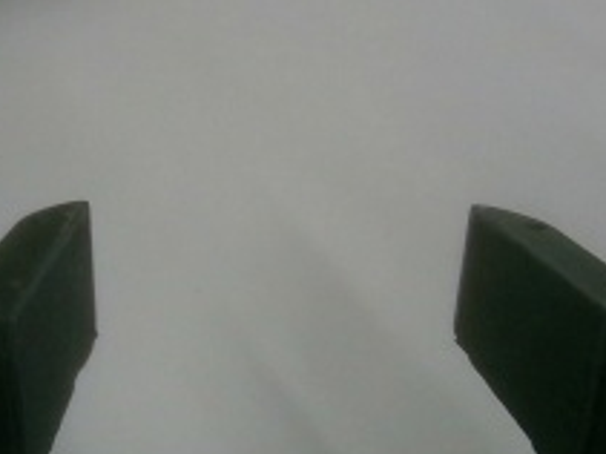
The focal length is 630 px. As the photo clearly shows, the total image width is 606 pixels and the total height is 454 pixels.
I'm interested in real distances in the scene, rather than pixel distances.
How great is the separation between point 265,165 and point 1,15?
0.532ft

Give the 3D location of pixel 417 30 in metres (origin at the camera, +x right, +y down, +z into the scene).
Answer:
(0.046, -0.080, 0.260)

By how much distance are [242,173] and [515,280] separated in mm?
146

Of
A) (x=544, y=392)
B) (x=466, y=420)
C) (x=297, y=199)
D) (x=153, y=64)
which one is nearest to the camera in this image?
(x=544, y=392)

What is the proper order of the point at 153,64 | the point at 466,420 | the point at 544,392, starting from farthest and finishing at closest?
1. the point at 153,64
2. the point at 466,420
3. the point at 544,392

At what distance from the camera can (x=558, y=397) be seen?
8.2cm

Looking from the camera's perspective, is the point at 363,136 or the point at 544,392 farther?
the point at 363,136

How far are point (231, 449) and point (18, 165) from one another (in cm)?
13.8

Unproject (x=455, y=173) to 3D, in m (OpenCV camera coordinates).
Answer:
(0.051, -0.018, 0.221)

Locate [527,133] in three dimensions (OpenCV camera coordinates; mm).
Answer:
(77, -33, 228)

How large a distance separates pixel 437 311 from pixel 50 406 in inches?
5.44

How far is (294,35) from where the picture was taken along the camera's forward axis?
0.26 metres

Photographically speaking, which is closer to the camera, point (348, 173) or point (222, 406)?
point (222, 406)

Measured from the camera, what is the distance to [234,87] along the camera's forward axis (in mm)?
248

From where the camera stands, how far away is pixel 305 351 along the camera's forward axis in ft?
0.62

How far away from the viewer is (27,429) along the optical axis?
6.8 cm

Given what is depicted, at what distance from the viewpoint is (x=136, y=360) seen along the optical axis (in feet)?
0.62

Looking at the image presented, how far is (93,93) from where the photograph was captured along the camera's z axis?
0.823ft

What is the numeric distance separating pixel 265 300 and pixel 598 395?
130mm

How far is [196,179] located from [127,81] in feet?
0.21

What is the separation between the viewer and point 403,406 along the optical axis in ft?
0.59

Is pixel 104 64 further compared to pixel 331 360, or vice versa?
pixel 104 64

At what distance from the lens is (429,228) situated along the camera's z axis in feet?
0.69
